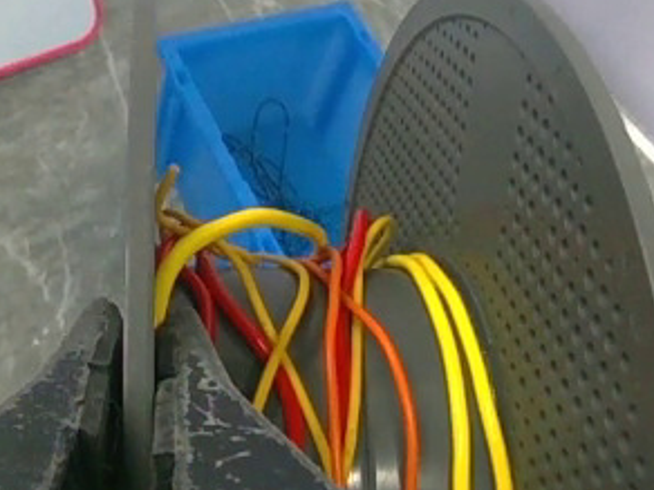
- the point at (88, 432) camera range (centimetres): 9.2
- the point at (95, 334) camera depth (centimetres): 12.5
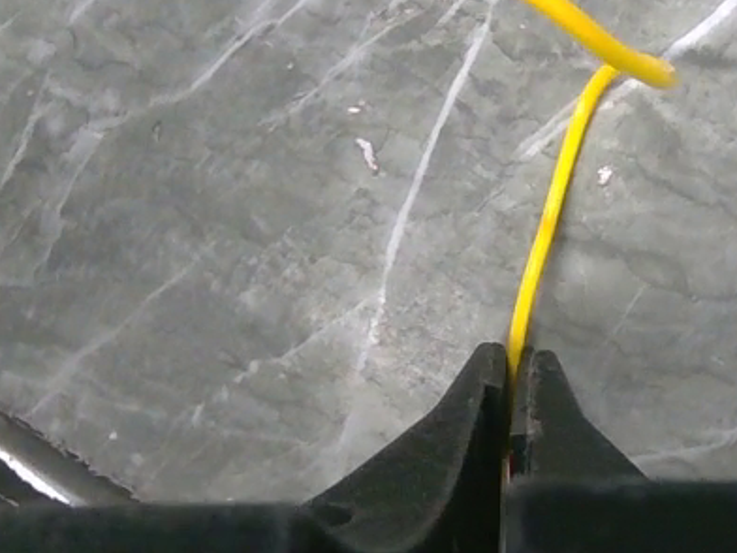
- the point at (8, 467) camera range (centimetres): 19.9
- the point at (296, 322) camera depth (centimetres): 16.9
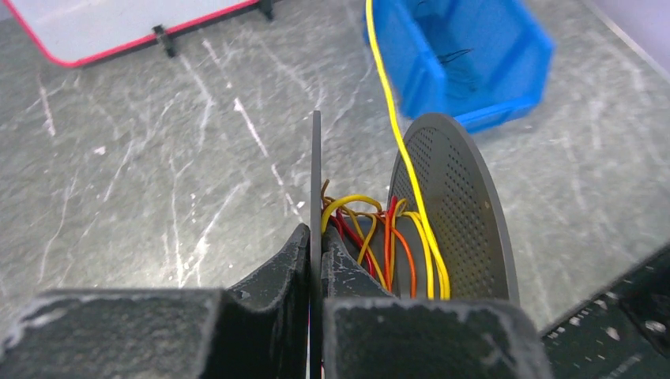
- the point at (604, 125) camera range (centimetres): 48.2
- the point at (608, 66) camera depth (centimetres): 52.5
